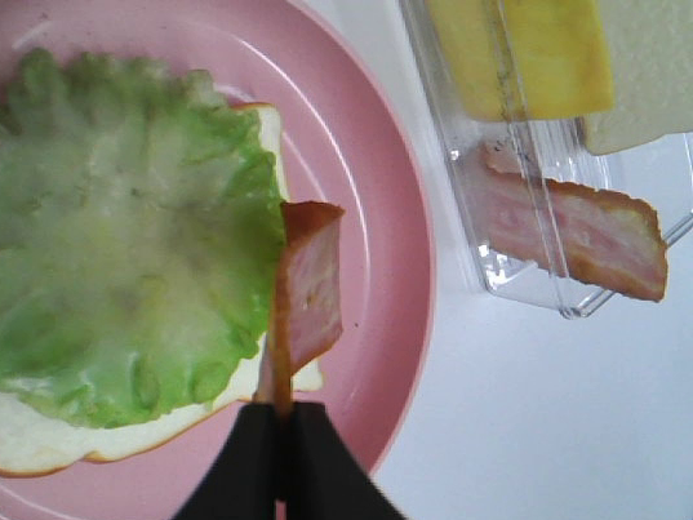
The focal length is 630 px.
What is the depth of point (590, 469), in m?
0.39
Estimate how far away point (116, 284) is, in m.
0.19
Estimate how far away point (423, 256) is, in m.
0.26
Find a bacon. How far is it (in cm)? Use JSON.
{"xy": [613, 245], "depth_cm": 24.8}
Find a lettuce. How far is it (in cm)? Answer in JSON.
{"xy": [101, 225], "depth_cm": 18.6}
